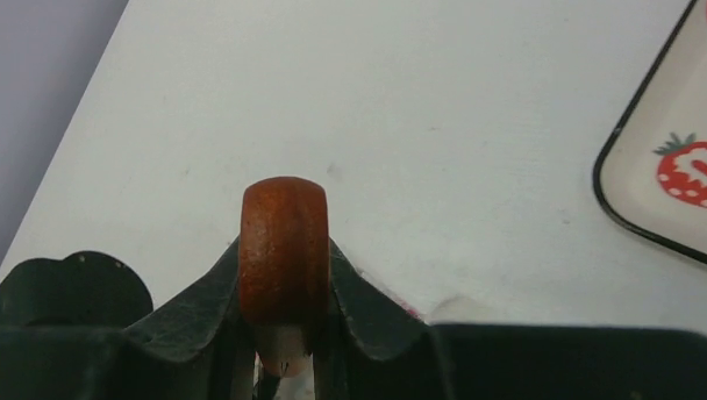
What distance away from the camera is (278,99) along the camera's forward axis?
22.16 inches

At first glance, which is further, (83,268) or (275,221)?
(83,268)

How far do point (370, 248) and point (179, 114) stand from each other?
33.2cm

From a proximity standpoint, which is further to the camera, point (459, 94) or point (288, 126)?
point (288, 126)

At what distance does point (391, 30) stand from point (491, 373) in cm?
53.5

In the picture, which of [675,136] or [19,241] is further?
[19,241]

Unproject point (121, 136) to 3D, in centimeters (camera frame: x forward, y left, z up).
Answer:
(65.7, 31.7, 8.7)

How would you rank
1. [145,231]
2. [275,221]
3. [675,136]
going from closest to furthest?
1. [275,221]
2. [675,136]
3. [145,231]

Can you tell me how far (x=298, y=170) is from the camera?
514mm

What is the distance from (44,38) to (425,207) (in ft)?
2.14

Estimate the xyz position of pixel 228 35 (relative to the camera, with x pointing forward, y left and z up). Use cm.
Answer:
(64.4, 16.5, 21.7)

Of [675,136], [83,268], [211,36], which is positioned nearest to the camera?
[83,268]

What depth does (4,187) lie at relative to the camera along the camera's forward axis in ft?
2.29

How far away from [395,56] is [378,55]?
0.81 inches

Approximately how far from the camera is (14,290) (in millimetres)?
227

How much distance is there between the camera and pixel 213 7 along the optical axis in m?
0.68

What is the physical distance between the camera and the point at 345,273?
4.33 inches

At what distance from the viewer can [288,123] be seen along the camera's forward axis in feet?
1.78

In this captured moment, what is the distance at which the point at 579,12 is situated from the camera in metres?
0.45

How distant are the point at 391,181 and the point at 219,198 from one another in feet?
0.65

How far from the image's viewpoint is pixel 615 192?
0.38 metres

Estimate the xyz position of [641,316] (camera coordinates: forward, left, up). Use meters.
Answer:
(0.354, -0.187, -0.076)
